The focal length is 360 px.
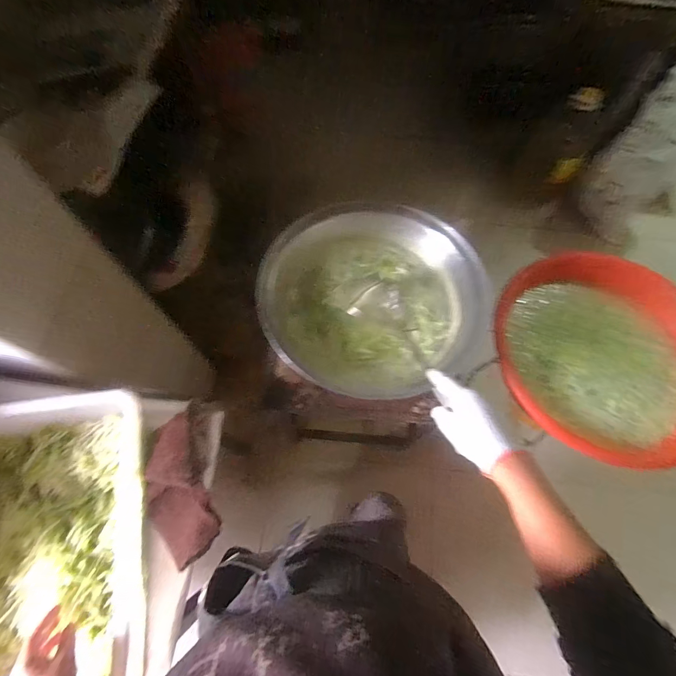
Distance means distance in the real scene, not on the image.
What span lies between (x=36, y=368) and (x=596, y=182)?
2287mm

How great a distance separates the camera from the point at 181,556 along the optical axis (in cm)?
61.8

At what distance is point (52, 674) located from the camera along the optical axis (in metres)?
0.420

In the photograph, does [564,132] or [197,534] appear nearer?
[197,534]

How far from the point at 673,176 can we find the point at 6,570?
2589 millimetres

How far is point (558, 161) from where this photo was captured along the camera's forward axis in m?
1.793

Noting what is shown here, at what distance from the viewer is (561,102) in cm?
167.4

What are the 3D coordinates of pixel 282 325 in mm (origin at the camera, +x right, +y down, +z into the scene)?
(-118, -26, 752)

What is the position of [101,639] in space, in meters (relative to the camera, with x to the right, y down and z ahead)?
(-0.372, 0.475, 0.549)

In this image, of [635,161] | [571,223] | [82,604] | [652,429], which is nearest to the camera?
[82,604]

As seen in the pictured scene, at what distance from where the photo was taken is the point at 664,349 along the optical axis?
955 millimetres

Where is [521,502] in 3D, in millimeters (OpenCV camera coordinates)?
(207, 186, 407)

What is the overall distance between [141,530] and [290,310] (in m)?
0.484

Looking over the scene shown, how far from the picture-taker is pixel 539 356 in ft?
3.234

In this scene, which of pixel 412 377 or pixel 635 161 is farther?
pixel 635 161

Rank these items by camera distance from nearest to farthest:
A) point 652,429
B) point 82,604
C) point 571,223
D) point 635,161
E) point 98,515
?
point 82,604 → point 98,515 → point 652,429 → point 635,161 → point 571,223

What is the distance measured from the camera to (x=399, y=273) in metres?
0.803

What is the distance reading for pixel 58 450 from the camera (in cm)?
64.5

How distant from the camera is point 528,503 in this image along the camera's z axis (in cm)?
40.3

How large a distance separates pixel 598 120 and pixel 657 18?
335mm

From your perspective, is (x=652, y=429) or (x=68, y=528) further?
(x=652, y=429)

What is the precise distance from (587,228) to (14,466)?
7.790 feet

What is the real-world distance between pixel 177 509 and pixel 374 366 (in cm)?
45.0
